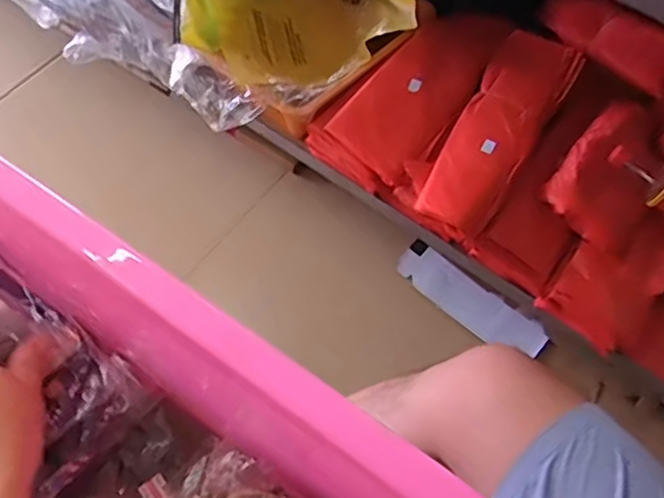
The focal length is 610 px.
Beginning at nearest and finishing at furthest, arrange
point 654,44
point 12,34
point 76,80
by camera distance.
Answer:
1. point 654,44
2. point 76,80
3. point 12,34

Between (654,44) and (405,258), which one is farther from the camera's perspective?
(405,258)

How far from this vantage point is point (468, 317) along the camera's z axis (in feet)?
3.789

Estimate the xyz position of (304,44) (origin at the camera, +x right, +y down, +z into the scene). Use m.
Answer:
(-0.045, -0.336, 1.006)

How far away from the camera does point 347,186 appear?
1.063m

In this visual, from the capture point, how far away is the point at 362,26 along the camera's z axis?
1.082m

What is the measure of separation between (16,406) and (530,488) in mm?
375

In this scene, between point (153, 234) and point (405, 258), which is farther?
point (153, 234)

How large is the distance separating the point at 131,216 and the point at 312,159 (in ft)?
2.240

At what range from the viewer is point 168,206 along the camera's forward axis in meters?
1.555

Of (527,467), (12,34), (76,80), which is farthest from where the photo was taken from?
(12,34)

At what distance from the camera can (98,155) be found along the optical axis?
148.1 centimetres

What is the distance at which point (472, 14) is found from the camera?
1106 mm

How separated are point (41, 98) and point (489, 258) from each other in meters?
1.069

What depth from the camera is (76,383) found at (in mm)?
412

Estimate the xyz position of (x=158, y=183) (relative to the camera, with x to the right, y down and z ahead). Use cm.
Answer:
(-42.2, -16.0, 151.8)

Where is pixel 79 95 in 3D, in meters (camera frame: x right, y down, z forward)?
(-0.562, -0.344, 1.398)

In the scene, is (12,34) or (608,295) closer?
(608,295)

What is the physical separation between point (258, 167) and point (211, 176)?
5.23 inches

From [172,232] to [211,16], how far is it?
0.742 metres

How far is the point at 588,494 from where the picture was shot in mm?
468

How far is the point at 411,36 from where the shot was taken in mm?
1015

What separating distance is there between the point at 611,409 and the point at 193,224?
1.042 m
